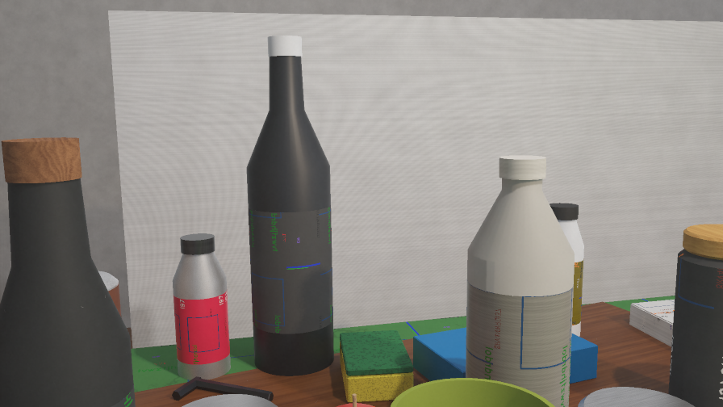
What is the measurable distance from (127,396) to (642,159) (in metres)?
1.071

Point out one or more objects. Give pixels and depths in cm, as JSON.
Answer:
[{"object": "hex key", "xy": [219, 389], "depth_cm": 54.9}, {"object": "bottle", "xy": [521, 288], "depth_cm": 40.2}]

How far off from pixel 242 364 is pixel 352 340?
0.363ft

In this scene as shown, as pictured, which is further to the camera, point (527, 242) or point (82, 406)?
point (527, 242)

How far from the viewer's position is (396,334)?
599 mm

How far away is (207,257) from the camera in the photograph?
1.881ft

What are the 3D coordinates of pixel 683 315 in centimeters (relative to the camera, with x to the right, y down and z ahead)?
(23.5, 8.2, 47.2)

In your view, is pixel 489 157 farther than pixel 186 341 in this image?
Yes

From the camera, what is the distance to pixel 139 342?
3.260 feet

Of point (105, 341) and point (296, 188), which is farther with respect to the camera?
point (296, 188)

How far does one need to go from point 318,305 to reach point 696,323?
0.304 metres

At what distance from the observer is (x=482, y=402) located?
1.219 ft

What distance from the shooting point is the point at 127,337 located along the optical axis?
0.296m

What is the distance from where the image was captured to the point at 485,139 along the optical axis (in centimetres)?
108.0

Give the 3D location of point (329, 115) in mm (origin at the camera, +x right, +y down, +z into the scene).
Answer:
(-50, -137, 1011)

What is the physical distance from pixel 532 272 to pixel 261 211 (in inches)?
10.12

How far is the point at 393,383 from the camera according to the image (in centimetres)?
52.9

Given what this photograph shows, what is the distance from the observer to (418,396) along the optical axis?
0.363m
